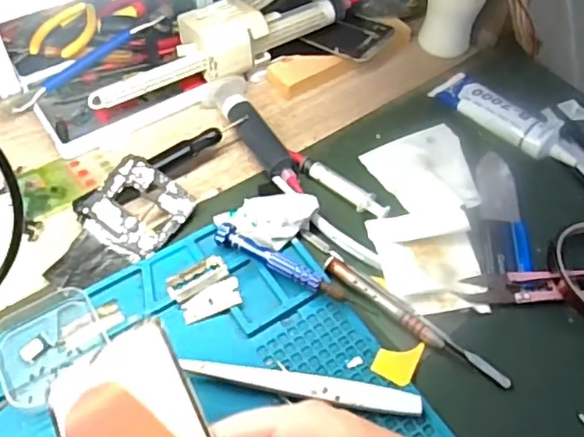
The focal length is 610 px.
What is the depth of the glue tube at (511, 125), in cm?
53.2
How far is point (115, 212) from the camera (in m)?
0.455
